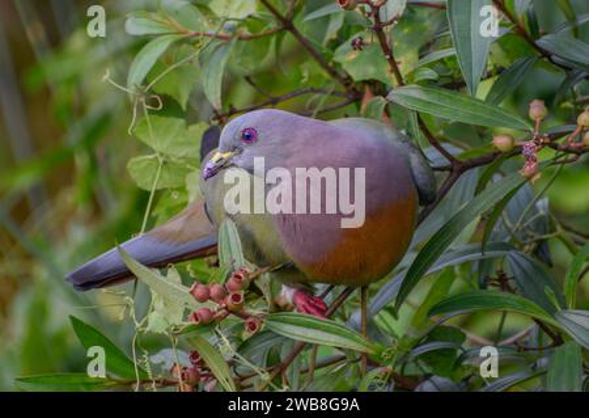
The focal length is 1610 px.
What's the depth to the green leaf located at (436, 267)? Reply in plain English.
The green leaf located at (436, 267) sits about 925 mm away.

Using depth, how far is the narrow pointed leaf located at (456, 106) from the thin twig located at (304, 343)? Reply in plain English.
The distance is about 145 mm.

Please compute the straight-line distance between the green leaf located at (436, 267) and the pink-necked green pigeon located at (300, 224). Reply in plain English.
They're about 116 mm apart.

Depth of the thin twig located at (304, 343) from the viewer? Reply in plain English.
Roughly 837 mm.

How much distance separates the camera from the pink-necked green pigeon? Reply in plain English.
Approximately 845 mm.

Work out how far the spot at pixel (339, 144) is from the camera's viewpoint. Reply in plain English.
Depth: 845 mm.

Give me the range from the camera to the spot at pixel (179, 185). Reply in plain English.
The camera is 988 mm from the spot at pixel (179, 185).

